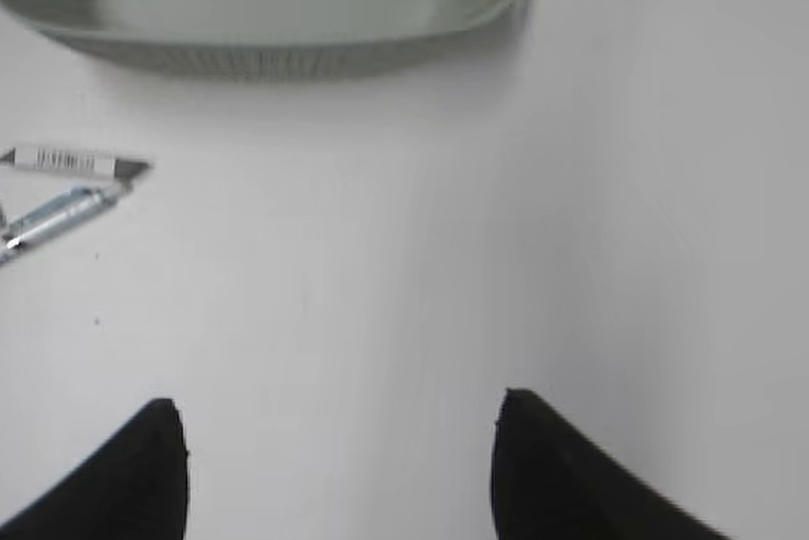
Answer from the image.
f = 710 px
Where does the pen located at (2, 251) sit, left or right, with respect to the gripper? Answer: Left
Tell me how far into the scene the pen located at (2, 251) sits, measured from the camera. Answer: About 0.339m
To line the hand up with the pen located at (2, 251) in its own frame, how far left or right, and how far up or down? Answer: Left by 0.158m; down by 0.045m
